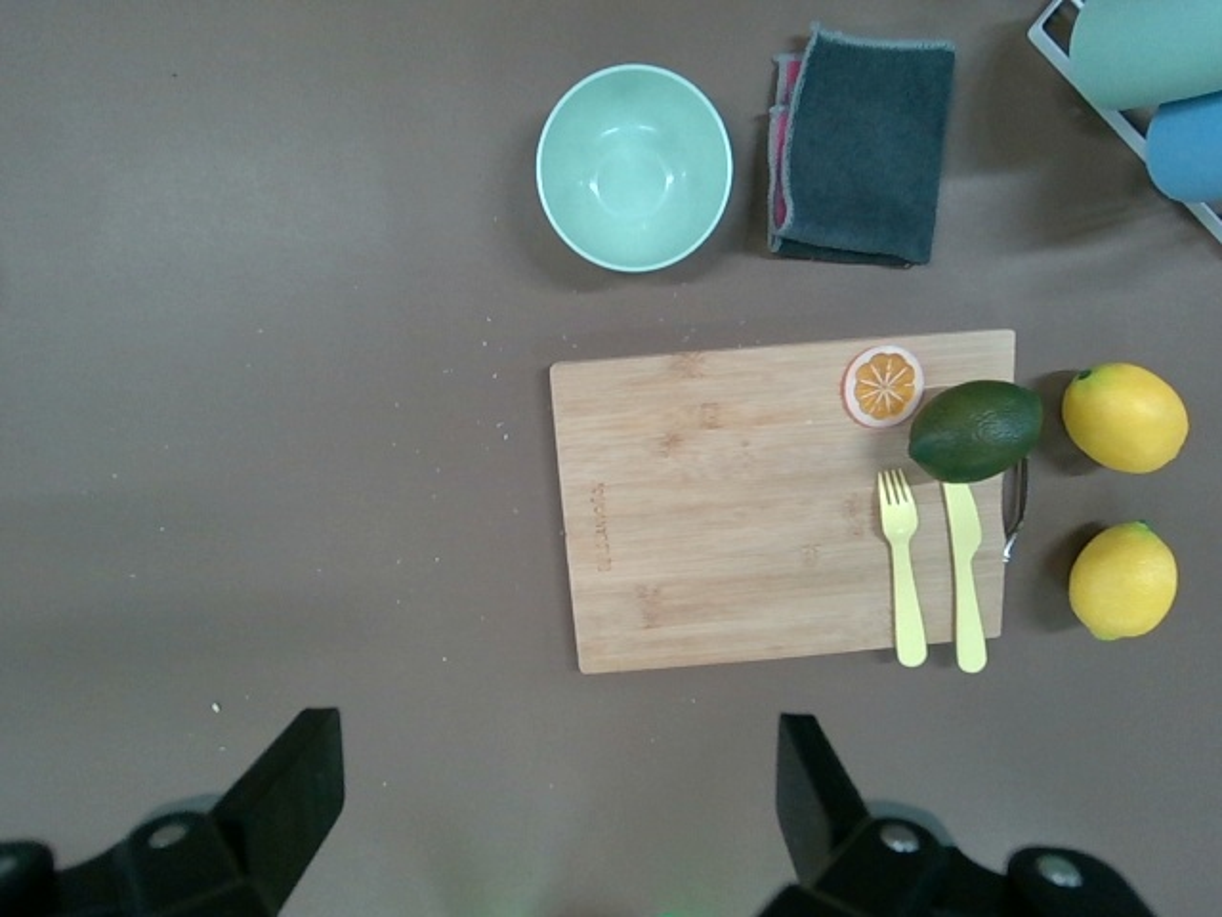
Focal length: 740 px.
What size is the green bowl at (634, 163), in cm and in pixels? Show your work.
True size ≈ 12.1 cm
Opposite edges: (634, 65), (634, 272)
Size in pixels = 272 - 65 = 207 px
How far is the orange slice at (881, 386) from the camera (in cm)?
52.1
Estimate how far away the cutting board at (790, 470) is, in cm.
57.2
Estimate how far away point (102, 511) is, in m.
0.55
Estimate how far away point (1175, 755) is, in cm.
61.1
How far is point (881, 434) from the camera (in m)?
0.53
